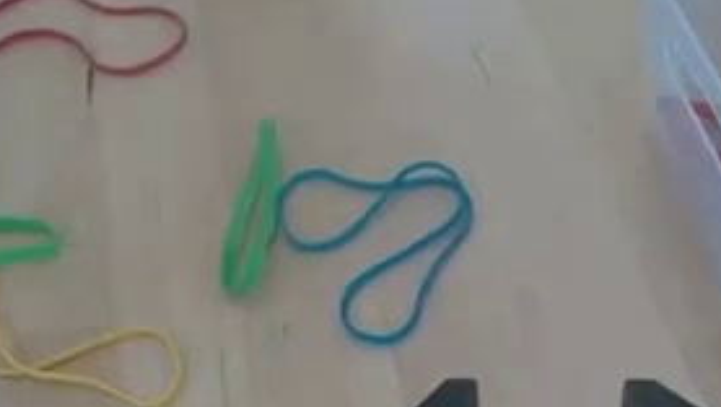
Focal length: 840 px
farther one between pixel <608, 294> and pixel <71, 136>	pixel <71, 136>
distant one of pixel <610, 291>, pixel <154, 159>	pixel <154, 159>
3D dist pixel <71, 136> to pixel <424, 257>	167 mm
